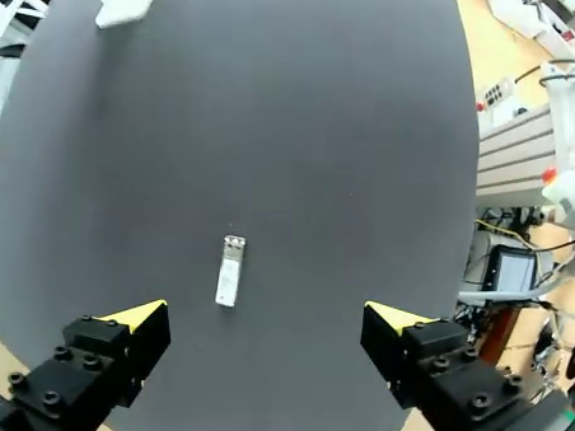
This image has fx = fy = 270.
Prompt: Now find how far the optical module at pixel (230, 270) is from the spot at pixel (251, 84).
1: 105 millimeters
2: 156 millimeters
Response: 2

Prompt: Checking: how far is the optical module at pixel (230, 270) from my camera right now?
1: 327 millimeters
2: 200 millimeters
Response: 2

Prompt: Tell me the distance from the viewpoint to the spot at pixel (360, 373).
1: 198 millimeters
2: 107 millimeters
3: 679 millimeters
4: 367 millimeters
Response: 1

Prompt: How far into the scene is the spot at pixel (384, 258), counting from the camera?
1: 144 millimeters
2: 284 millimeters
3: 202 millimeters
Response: 3

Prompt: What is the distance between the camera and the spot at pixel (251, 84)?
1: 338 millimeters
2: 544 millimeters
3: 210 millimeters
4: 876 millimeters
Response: 3

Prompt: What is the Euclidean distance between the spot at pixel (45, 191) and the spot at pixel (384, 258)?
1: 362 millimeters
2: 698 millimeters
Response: 1

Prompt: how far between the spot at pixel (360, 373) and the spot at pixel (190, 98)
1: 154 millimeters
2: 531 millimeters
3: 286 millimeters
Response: 3

